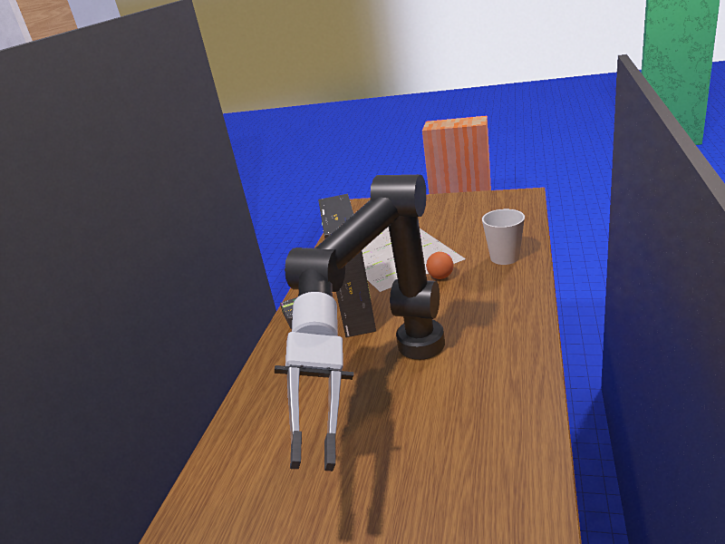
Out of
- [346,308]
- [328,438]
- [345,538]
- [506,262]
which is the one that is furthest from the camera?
[506,262]

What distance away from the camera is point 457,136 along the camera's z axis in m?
2.474

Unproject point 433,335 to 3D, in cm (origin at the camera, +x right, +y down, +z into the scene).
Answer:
(12.1, 10.9, 101.7)

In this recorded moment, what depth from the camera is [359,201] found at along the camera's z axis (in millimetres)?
1672

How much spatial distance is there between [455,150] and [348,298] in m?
1.594

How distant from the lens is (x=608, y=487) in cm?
154.5

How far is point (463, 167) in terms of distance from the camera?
8.322ft

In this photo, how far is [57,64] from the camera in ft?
3.524

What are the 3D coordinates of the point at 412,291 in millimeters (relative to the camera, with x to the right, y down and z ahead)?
(82, 32, 969)

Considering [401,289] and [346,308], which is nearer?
[401,289]

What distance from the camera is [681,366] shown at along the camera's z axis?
879 millimetres

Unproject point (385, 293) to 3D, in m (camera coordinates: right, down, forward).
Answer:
(0.048, 0.044, 1.228)

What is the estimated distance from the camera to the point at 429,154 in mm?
2541

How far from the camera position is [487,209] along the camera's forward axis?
4.908ft

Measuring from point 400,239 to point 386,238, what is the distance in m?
0.525

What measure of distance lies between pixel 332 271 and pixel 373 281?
42.6 centimetres

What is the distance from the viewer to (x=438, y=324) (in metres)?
1.044

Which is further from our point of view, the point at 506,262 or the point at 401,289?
the point at 506,262

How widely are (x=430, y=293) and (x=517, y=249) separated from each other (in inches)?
13.79

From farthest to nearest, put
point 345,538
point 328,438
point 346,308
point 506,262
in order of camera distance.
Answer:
point 506,262 → point 346,308 → point 345,538 → point 328,438

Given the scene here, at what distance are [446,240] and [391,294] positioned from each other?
43.7 cm

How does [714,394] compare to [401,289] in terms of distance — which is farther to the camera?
[401,289]

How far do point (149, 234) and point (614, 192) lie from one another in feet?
3.647
